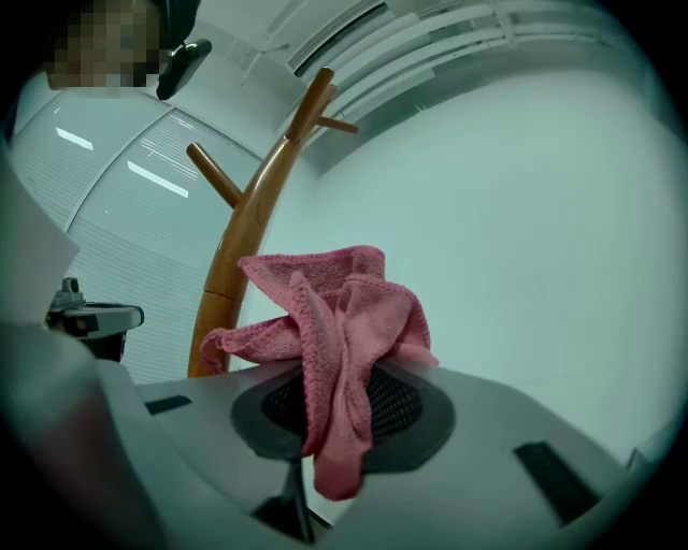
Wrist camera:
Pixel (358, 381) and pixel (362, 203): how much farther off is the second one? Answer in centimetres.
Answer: 73.9 cm
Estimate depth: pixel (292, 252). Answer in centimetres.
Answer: 106.2 cm
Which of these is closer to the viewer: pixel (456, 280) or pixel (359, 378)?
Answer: pixel (359, 378)
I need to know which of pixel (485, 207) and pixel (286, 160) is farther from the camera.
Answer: pixel (485, 207)
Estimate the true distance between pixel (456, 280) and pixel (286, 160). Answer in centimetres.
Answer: 50.9 cm
